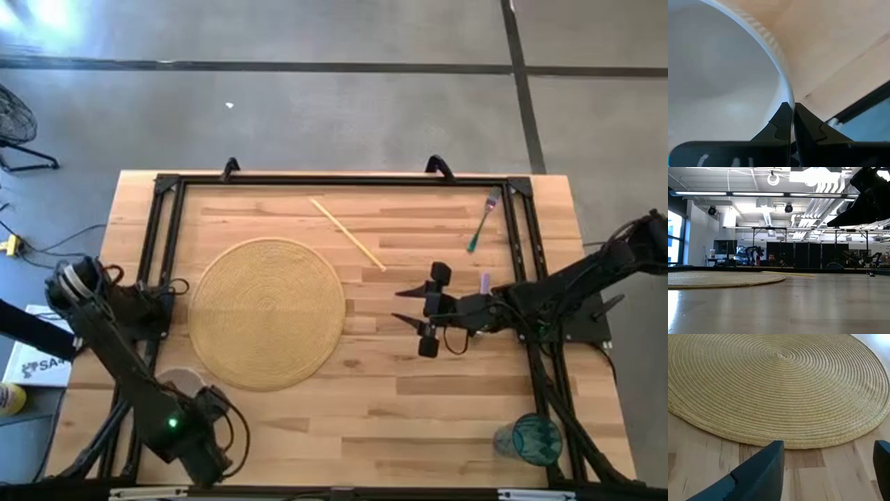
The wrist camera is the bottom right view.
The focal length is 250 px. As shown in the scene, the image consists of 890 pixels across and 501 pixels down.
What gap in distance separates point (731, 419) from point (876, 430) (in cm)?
16.7

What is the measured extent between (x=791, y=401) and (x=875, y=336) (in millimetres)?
287

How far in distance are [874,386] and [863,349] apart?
0.336 ft

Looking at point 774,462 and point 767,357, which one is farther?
point 767,357

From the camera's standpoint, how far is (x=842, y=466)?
25.5cm

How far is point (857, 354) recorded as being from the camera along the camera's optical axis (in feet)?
1.367

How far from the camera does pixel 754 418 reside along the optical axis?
11.09 inches

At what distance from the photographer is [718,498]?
6.4 centimetres

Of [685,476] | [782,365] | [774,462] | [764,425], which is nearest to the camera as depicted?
[774,462]

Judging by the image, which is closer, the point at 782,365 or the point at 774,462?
the point at 774,462

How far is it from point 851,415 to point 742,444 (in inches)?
5.39

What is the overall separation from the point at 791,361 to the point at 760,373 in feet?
0.187

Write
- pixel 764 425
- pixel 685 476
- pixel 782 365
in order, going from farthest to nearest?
pixel 782 365, pixel 764 425, pixel 685 476

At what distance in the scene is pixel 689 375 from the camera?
1.040 feet

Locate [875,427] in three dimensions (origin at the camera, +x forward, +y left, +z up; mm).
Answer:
(299, -117, -12)

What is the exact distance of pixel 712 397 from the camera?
29.6cm

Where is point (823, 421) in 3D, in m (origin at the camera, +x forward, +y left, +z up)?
(0.292, -0.052, -0.004)

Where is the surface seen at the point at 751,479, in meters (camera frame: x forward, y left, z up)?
(0.074, 0.007, -0.017)

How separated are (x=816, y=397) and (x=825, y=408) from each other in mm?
23

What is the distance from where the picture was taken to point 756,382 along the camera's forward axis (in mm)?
326

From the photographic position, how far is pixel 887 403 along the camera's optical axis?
13.14 inches

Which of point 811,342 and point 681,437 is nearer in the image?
point 681,437

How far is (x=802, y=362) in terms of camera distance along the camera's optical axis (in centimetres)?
37.4
